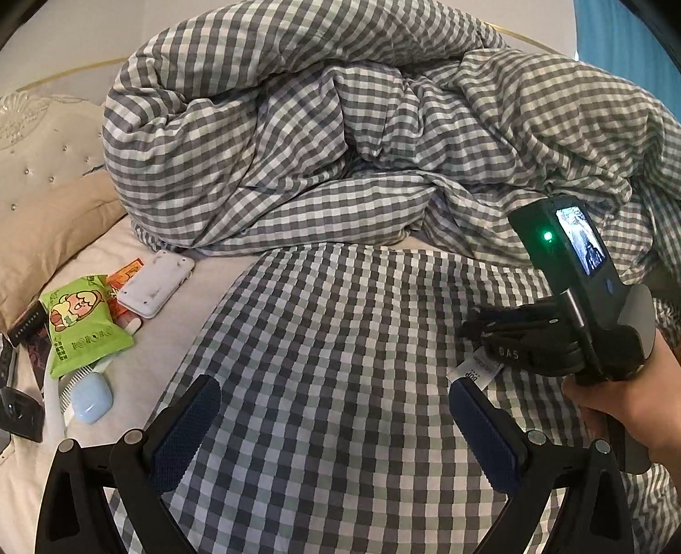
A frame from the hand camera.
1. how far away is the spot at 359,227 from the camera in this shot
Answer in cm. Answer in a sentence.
The spot at 359,227 lies at roughly 32.2 centimetres from the camera.
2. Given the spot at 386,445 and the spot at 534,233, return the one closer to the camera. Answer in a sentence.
Of the spot at 386,445 and the spot at 534,233, nearest the camera position is the spot at 534,233.
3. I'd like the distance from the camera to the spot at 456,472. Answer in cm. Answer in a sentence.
The spot at 456,472 appears at a camera distance of 14.3 centimetres.
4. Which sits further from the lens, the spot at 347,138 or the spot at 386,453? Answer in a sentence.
From the camera's viewpoint, the farther of the spot at 386,453 and the spot at 347,138 is the spot at 347,138.
